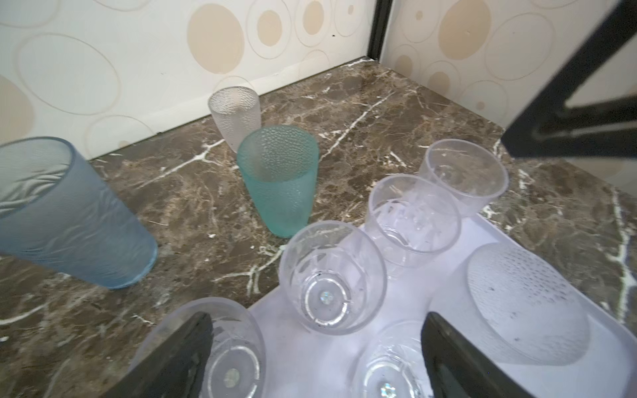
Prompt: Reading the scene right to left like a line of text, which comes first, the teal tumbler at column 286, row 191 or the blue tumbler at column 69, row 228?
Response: the teal tumbler

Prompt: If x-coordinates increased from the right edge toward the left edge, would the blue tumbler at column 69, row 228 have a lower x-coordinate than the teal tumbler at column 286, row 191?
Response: no

